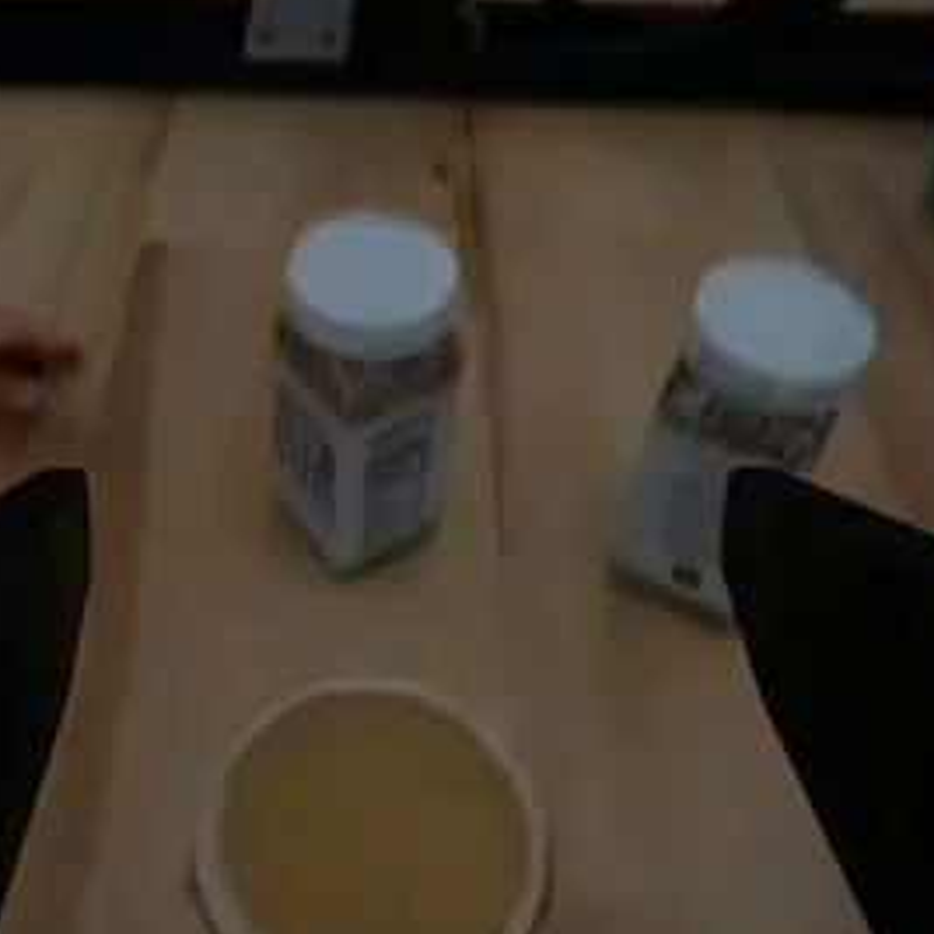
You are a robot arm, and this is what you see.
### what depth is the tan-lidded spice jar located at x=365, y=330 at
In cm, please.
approx. 28.9 cm

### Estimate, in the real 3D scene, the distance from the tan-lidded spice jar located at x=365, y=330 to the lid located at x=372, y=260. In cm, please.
approx. 2.3 cm

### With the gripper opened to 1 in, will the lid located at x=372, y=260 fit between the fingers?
no

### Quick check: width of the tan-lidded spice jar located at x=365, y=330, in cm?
approx. 4.9 cm

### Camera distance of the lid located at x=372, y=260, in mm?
approx. 303 mm

